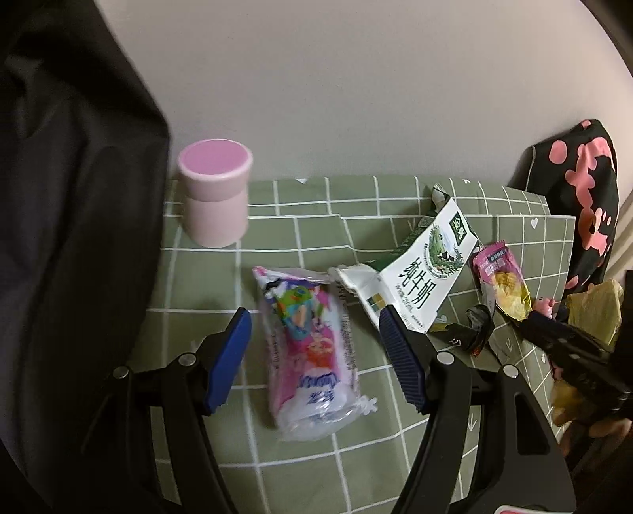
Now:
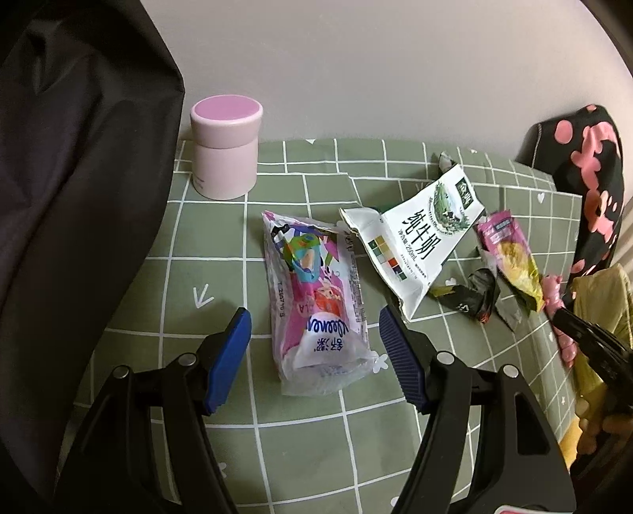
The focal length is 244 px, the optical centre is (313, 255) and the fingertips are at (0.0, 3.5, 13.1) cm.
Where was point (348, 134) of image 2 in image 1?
[339, 171]
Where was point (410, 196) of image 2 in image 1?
[404, 239]
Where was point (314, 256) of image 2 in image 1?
[305, 311]
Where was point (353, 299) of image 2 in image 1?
[345, 347]
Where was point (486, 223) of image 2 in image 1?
[479, 254]
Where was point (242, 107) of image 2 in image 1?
[231, 157]
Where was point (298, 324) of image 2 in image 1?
[292, 378]
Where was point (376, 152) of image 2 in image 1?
[367, 189]
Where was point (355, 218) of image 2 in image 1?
[352, 278]
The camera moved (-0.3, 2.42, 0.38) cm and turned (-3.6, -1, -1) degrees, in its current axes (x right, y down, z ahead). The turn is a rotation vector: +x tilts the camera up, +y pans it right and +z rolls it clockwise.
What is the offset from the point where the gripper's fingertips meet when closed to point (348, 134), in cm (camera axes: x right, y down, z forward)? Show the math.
In image 1: (339, 171)
Lens distortion: too large to triangulate
Depth by eye: about 21.8 cm
Right of the camera: about 3.4 cm
Down from the camera: about -11.9 cm
Offset = (right, down, depth) - fingertips = (3.4, -11.9, 21.8) - (0.0, 3.5, 13.1) = (3.4, -15.4, 8.7) cm
Between the fingers? no
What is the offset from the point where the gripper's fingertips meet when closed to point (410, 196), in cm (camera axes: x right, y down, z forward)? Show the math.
In image 1: (404, 239)
Lens distortion: too large to triangulate
Depth by eye: about 22.2 cm
Right of the camera: about 9.6 cm
Down from the camera: about -5.8 cm
Offset = (right, down, depth) - fingertips = (9.6, -5.8, 22.2) - (0.0, 3.5, 13.1) = (9.6, -9.3, 9.1) cm
Between the fingers? no
